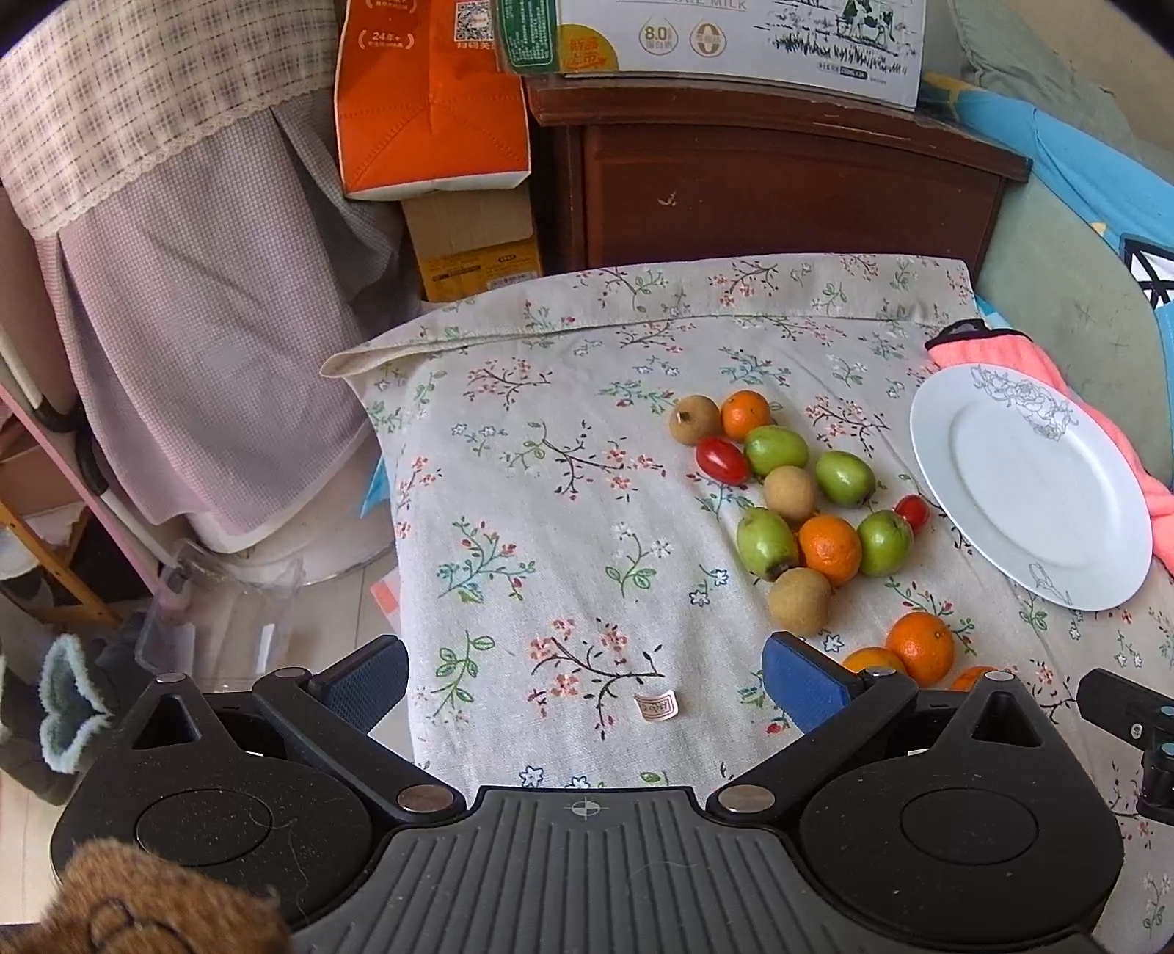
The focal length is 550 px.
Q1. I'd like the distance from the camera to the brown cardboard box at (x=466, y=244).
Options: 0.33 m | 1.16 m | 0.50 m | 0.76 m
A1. 0.50 m

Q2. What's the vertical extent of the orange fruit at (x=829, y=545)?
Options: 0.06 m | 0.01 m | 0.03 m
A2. 0.03 m

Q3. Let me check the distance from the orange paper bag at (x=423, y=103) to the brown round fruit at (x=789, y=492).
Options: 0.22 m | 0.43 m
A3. 0.43 m

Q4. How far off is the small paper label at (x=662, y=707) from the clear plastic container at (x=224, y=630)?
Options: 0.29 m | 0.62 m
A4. 0.62 m

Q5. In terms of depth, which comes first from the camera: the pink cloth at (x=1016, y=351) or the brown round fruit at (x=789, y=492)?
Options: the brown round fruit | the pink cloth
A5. the brown round fruit

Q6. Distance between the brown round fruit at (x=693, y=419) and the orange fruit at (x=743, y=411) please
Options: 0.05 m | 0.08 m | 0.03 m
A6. 0.03 m

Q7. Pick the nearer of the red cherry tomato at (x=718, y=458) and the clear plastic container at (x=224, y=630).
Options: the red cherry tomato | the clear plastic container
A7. the red cherry tomato

